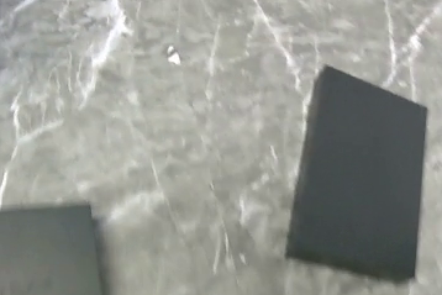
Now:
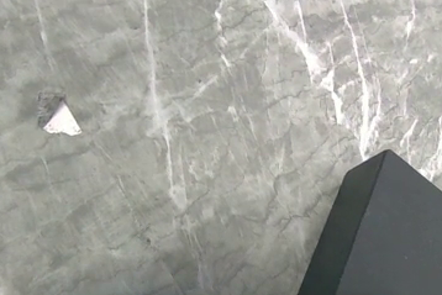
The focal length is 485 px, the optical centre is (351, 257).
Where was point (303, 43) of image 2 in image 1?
[287, 53]
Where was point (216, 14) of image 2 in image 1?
[248, 35]
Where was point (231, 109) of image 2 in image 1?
[242, 70]
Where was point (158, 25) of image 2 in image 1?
[221, 34]
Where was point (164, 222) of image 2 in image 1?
[200, 101]
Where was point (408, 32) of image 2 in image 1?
[353, 61]
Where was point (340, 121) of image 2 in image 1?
[296, 89]
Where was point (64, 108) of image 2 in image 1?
[176, 54]
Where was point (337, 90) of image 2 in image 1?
[299, 76]
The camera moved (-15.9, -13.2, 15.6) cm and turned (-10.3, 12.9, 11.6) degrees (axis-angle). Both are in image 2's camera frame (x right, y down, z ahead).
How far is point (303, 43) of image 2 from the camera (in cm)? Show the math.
Same point in image 1: (287, 53)
Lens distortion: small
Corrected for the turn = (287, 53) rotated by (10.3, -12.9, -11.6) degrees = (100, -46)
Parallax in x = 100 − 303 = -203 px
Pixels from centre = 100 − 351 = -251 px
Depth = (focal length × move right − pixels from centre × move ahead) / parallax = (485 × (-15.9) − (-251) × 15.6) / (-203) = (-7711.5 − (-3915.6)) / (-203) = -3795.9 / (-203) = 18.7 cm
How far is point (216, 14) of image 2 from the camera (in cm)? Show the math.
Same point in image 1: (248, 35)
Lens distortion: small
Corrected for the turn = (248, 35) rotated by (10.3, -12.9, -11.6) degrees = (44, -65)
Parallax in x = 44 − 216 = -172 px
Pixels from centre = 44 − 351 = -307 px
Depth = (focal length × move right − pixels from centre × move ahead) / parallax = (485 × (-15.9) − (-307) × 15.6) / (-172) = (-7711.5 − (-4789.2)) / (-172) = -2922.3 / (-172) = 17.0 cm
